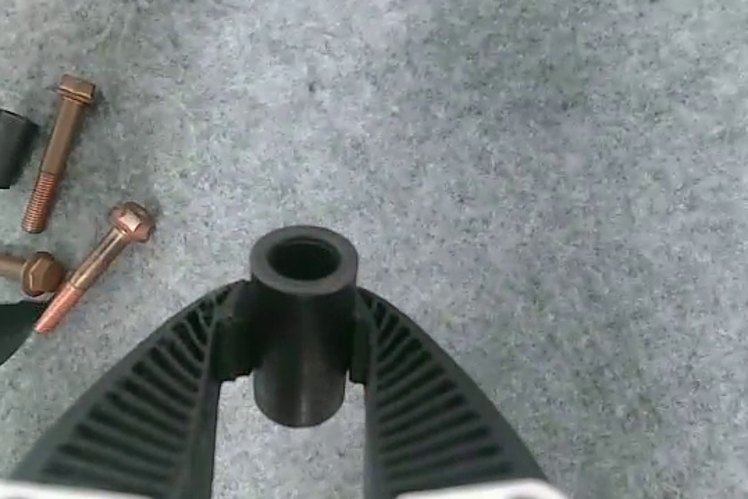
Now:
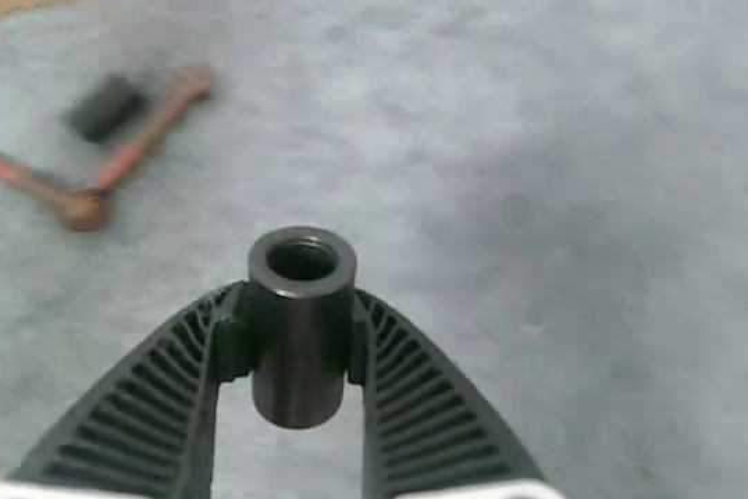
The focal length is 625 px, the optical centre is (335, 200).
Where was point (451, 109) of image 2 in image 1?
[337, 28]
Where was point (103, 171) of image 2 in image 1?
[29, 210]
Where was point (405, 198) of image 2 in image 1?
[322, 134]
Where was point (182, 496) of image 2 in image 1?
on the gripper
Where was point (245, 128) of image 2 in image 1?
[146, 119]
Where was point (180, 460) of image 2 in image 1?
on the gripper
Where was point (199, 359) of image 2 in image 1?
on the gripper
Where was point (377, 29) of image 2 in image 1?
out of view
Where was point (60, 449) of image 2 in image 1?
on the gripper
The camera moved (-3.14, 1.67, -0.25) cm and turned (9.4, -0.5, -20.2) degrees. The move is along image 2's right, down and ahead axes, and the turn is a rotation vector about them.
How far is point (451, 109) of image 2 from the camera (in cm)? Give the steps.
Match in image 1: (337, 28)
Lens distortion: small
Corrected for the turn = (337, 28) rotated by (-9.4, 0.5, 20.2) degrees = (382, 144)
Shift in x = 382 − 451 = -69 px
Pixels from centre = 382 − 335 = 47 px
Depth = (focal length × move right − pixels from centre × move ahead) ÷ shift = (625 × (-3.14) − 47 × (-0.25)) ÷ (-69) = (-1962.5 − (-11.75)) ÷ (-69) = -1950.75 ÷ (-69) = 28.3 cm
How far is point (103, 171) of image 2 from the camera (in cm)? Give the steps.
Match in image 1: (29, 210)
Lens distortion: small
Corrected for the turn = (29, 210) rotated by (-9.4, 0.5, 20.2) degrees = (33, 205)
Shift in x = 33 − 103 = -70 px
Pixels from centre = 33 − 335 = -302 px
Depth = (focal length × move right − pixels from centre × move ahead) ÷ shift = (625 × (-3.14) − (-302) × (-0.25)) ÷ (-70) = (-1962.5 − 75.5) ÷ (-70) = -2038 ÷ (-70) = 29.1 cm
